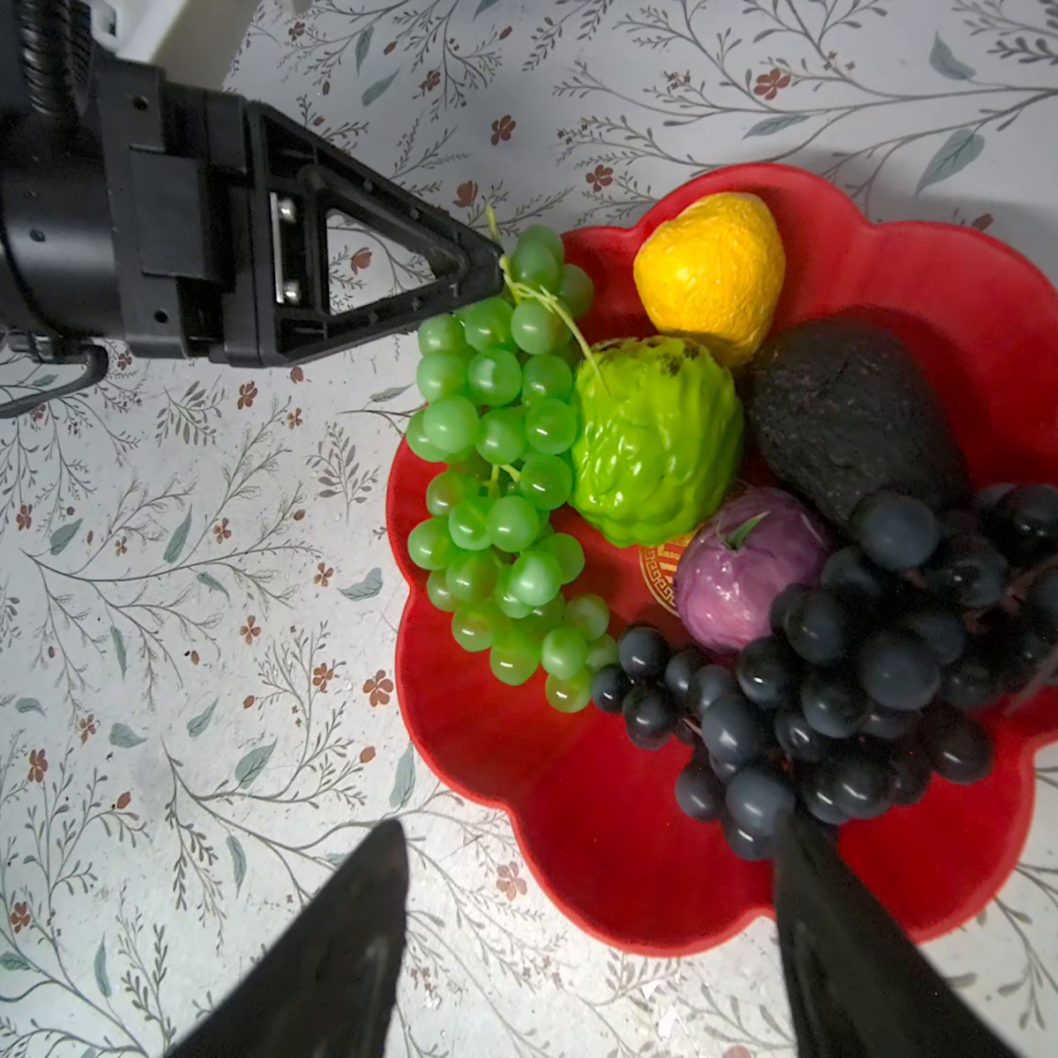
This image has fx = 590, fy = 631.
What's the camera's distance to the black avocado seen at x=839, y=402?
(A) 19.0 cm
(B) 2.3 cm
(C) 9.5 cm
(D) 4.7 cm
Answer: A
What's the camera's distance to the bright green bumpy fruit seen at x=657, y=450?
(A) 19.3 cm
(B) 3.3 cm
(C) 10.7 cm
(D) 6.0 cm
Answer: A
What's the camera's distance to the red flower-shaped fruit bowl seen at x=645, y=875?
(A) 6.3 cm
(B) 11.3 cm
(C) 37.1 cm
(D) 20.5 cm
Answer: D
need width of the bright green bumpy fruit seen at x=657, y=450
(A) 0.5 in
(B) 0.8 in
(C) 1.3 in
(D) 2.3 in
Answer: D
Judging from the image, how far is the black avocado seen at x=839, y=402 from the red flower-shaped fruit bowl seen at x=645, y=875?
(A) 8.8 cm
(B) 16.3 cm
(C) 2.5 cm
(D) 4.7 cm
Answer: B
